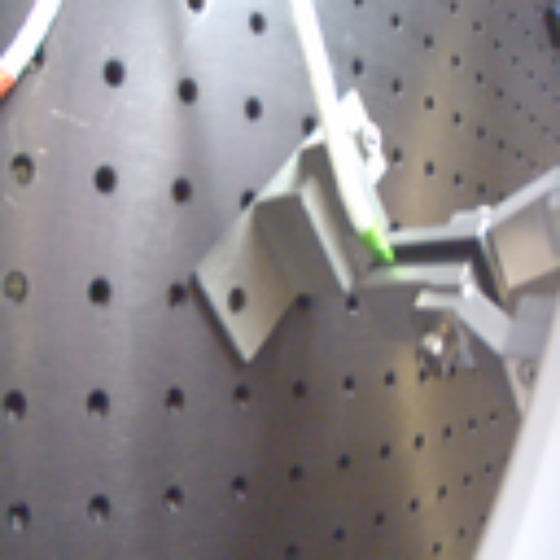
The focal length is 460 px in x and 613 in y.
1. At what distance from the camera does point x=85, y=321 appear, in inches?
Estimated at 5.0 inches.
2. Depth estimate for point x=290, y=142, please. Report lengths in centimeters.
That's 16.7 centimeters.
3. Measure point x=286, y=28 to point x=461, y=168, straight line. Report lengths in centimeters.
It's about 12.0 centimeters.
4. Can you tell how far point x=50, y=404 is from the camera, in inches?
Depth: 4.7 inches.
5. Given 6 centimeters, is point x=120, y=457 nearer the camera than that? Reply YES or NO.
NO.
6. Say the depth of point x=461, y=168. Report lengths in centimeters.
Somewhere near 23.3 centimeters.
